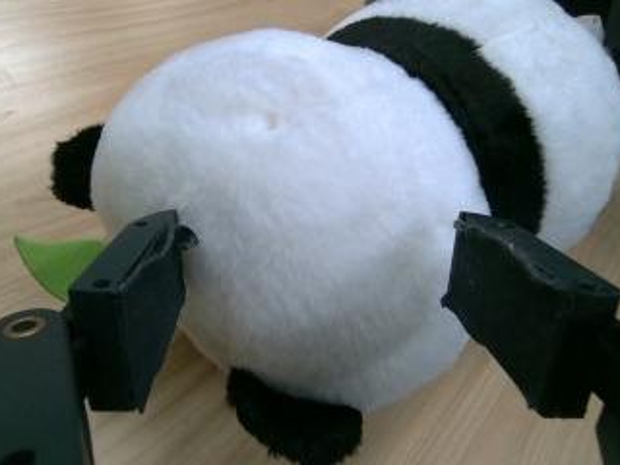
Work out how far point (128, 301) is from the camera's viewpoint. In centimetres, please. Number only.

6.8

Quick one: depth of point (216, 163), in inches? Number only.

4.7

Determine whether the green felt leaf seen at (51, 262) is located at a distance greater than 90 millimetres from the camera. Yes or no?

Yes

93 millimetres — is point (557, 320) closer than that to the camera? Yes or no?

Yes

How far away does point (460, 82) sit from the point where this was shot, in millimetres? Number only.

146

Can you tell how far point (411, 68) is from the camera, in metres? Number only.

0.146

